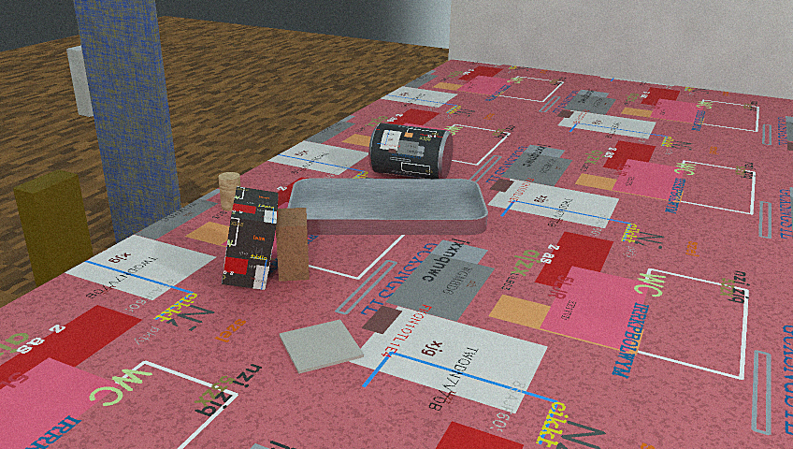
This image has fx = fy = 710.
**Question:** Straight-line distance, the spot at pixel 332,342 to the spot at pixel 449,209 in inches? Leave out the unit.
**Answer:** 13.2

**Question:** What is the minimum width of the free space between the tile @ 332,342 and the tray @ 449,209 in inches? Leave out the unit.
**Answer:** 7.6

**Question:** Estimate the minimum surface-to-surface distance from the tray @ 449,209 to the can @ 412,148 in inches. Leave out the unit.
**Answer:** 0.6

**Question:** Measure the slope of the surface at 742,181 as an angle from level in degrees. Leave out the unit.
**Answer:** 0

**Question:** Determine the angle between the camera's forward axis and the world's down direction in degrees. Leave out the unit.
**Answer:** 64

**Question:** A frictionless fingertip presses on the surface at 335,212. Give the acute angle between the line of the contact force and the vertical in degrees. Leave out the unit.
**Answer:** 0

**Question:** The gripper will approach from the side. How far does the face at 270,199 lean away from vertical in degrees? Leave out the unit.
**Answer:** 78

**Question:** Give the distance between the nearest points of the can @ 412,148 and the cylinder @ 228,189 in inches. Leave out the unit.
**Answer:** 7.7

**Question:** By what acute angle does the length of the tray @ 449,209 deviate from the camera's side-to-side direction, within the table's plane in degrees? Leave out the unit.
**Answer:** 2

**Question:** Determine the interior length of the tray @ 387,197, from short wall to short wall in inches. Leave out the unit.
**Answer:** 9.8

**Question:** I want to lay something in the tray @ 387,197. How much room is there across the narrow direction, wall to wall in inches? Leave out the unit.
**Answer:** 5.0

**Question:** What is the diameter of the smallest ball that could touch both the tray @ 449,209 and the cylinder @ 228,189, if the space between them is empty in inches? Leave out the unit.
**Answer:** 2.6

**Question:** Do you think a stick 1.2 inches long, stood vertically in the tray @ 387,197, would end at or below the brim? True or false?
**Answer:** False.

